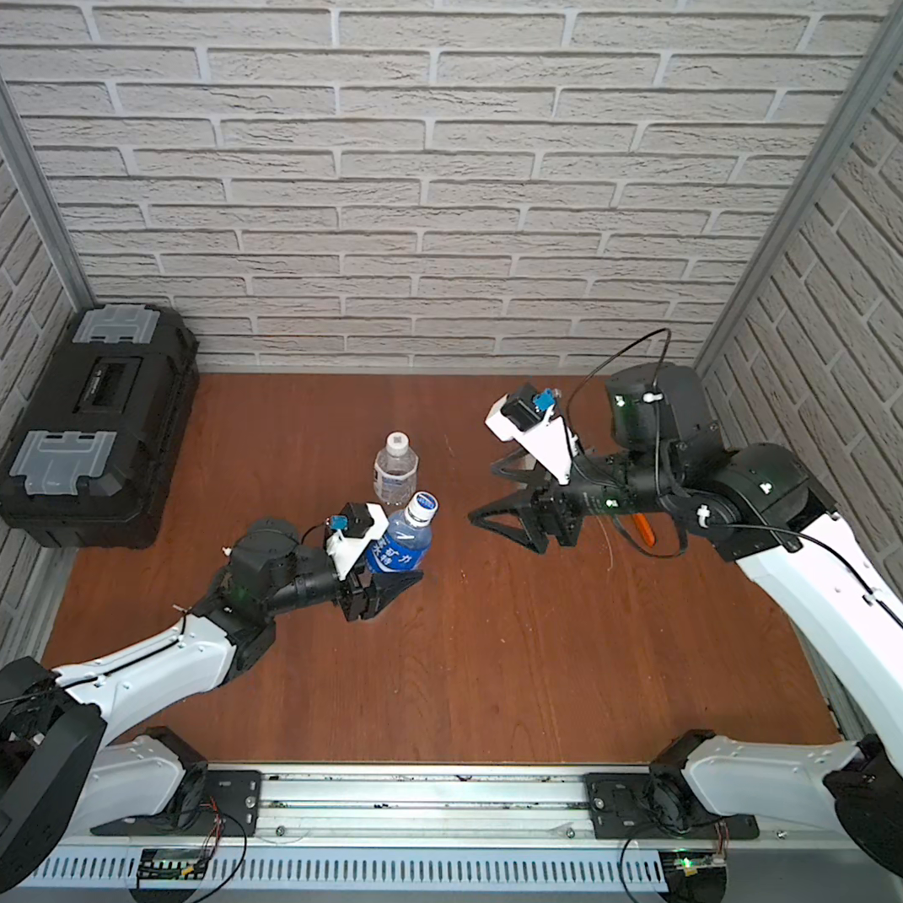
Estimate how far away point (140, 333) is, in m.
1.035
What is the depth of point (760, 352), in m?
1.080
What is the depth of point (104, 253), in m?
1.061
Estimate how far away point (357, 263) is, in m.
1.080
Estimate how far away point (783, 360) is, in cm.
101.8
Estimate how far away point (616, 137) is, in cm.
91.0
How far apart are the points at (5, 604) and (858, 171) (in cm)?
138.9
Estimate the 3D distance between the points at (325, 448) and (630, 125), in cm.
70.0
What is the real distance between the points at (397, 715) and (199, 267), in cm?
80.2
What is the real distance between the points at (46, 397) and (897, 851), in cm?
109.8
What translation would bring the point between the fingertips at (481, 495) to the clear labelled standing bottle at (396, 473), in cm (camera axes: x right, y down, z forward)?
-8.2, -0.7, 23.1
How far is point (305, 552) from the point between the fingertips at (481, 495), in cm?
19.3
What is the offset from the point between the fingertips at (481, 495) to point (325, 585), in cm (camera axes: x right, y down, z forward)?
-17.0, 11.1, 6.4
